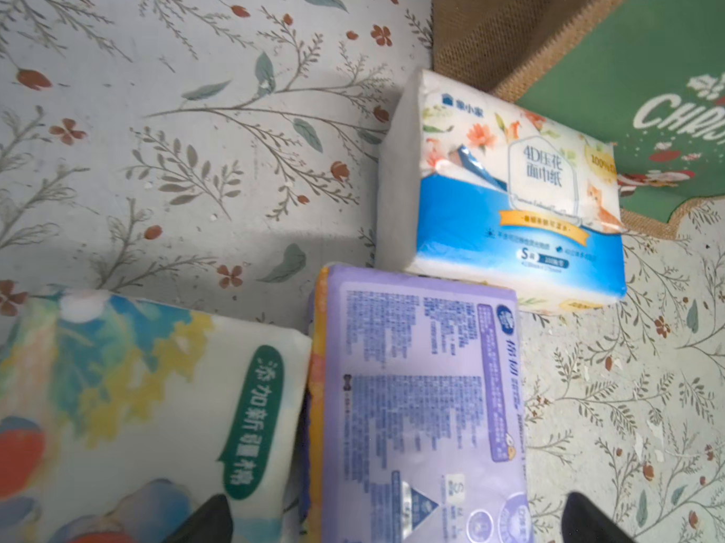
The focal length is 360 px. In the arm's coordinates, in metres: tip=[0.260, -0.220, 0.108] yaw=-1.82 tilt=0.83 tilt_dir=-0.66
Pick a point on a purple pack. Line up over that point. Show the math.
Purple pack: at (418, 539)
Going straight down, the gripper lands at: (356, 488)
Gap right in the picture ≈ 0.023 m
Gap up in the picture ≈ -0.018 m
Picture right, in the arm's axes = (cos(yaw), sin(yaw)) = (cos(-1.82), sin(-1.82)) = (-0.247, -0.969)
Picture up, in the arm's axes = (-sin(yaw), cos(yaw)) = (0.969, -0.247)
Move = gap right * picture right + gap up * picture up = 0.023 * (-0.247, -0.969) + (-0.018) * (0.969, -0.247) = (-0.023, -0.018) m
Goal = tip + move = (0.260, -0.220) + (-0.023, -0.018) = (0.237, -0.238) m
Distance to move = sqrt((-0.023)^2 + (-0.018)^2) = 0.029 m
Lined up before moving (within 0.02 m)? 0.029 >= 0.02, so no
